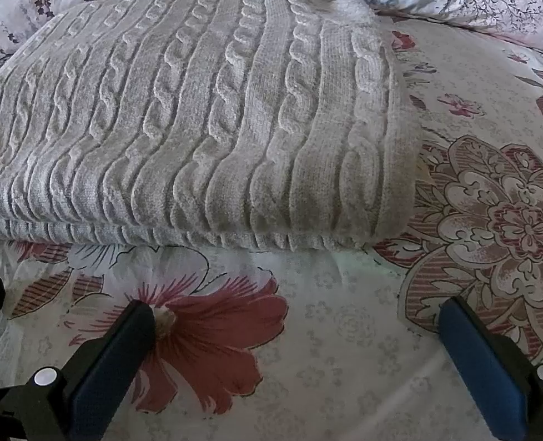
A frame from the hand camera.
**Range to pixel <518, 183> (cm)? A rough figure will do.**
14 cm

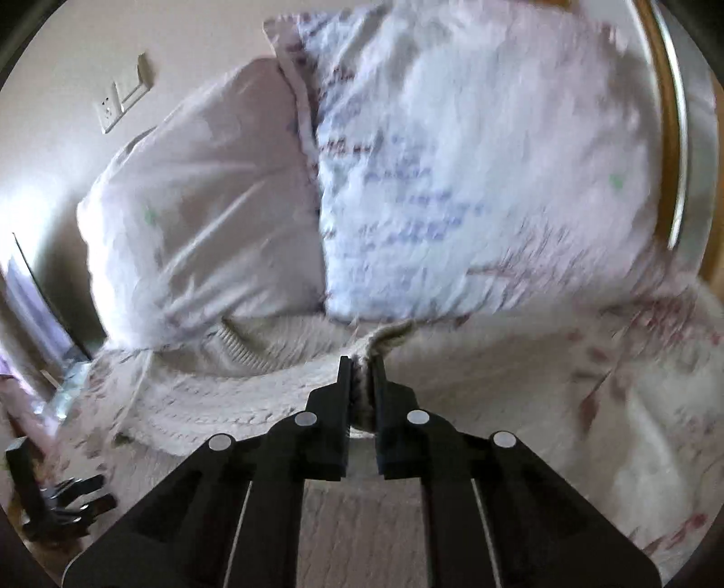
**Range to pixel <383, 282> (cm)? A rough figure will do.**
26 cm

